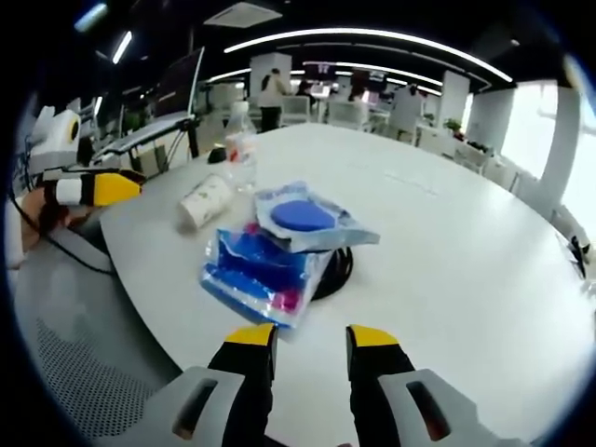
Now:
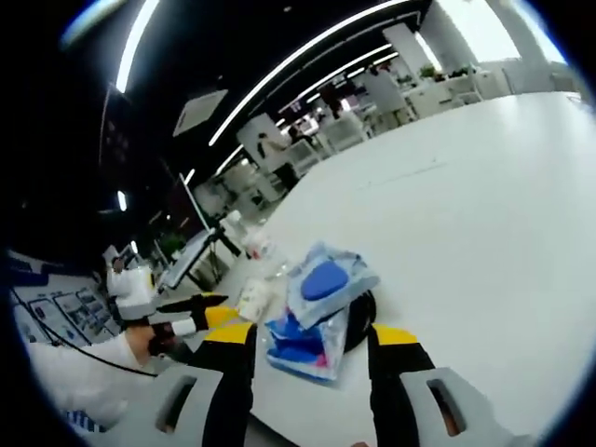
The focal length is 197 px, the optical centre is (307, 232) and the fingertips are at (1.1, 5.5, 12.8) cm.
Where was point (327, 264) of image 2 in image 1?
[306, 204]
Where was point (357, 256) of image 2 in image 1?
[343, 212]
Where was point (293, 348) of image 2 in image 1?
[243, 273]
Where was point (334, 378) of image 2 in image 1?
[295, 327]
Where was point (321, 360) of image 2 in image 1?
[283, 301]
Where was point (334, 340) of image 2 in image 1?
[307, 282]
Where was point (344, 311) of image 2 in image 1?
[328, 255]
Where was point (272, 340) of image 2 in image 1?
[218, 254]
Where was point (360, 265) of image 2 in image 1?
[351, 220]
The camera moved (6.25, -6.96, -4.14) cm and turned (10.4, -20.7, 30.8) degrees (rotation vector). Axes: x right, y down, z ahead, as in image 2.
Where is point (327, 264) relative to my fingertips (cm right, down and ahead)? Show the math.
Match in image 1: (306, 204)
Lens distortion: small
Corrected for the turn = (306, 204) rotated by (-10.4, 20.7, -30.8) degrees = (371, 223)
Disparity in x = 371 − 327 = 44 px
Pixels from centre = 371 − 307 = 64 px
Depth = (focal length × move right − pixels from centre × move ahead) / disparity = (197 × 6.25 − 64 × (-4.14)) / 44 = (1231.25 − (-264.96)) / 44 = 1496.21 / 44 = 34.0 cm
Right of the camera ≈ 3.4 cm
Down from the camera ≈ 5.7 cm
Offset = (right, down, depth) − fingertips = (3.4, 5.7, 34.0) − (1.1, 5.5, 12.8) = (2.3, 0.2, 21.2) cm
Between the fingers? no
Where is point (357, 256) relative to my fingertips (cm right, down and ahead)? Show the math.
Match in image 1: (343, 212)
Lens distortion: small
Corrected for the turn = (343, 212) rotated by (-10.4, 20.7, -30.8) degrees = (413, 208)
Disparity in x = 413 − 357 = 56 px
Pixels from centre = 413 − 307 = 106 px
Depth = (focal length × move right − pixels from centre × move ahead) / disparity = (197 × 6.25 − 106 × (-4.14)) / 56 = (1231.25 − (-438.84)) / 56 = 1670.09 / 56 = 29.8 cm
Right of the camera = (x − centre x) × depth / focal length = (357 − 307) × 29.8 / 197 = 7.6 cm
Down from the camera = (y − centre y) × depth / focal length = (256 − 232) × 29.8 / 197 = 3.6 cm
Offset = (right, down, depth) − fingertips = (7.6, 3.6, 29.8) − (1.1, 5.5, 12.8) = (6.5, -1.9, 17.0) cm
Between the fingers? no
